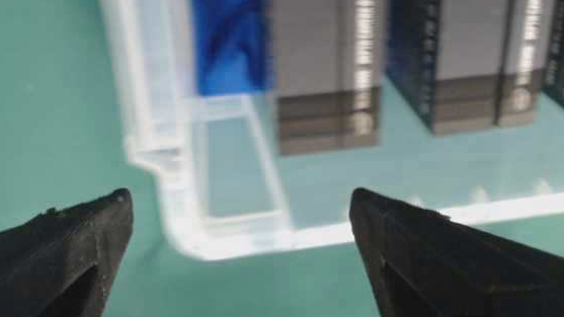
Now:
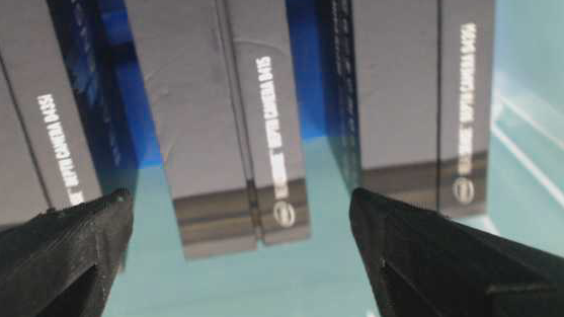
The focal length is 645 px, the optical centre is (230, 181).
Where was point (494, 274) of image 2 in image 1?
on the gripper
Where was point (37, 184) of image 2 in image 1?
[333, 61]
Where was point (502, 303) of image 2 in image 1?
on the gripper
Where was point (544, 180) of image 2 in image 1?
out of view
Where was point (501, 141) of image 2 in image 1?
out of view
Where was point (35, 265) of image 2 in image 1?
on the gripper
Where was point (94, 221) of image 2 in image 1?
on the gripper
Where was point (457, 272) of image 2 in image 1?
on the gripper
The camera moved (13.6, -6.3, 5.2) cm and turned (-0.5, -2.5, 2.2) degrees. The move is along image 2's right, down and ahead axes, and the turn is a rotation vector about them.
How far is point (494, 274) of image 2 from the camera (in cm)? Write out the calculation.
In image 1: it moves with the camera, so can't triangulate
Depth: about 9.8 cm
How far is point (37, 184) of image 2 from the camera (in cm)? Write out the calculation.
In image 1: (333, 61)
Lens distortion: small
With the camera's turn undone = (333, 61) rotated by (0.5, 2.5, -2.2) degrees = (357, 50)
Disparity in x = 357 - 37 = 320 px
Pixels from centre = 357 - 230 = 127 px
Depth = (focal length * move right - pixels from centre * move ahead) / disparity = (645 * 13.6 - 127 * 5.2) / 320 = (8772 - 660.4) / 320 = 8111.6 / 320 = 25.3 cm
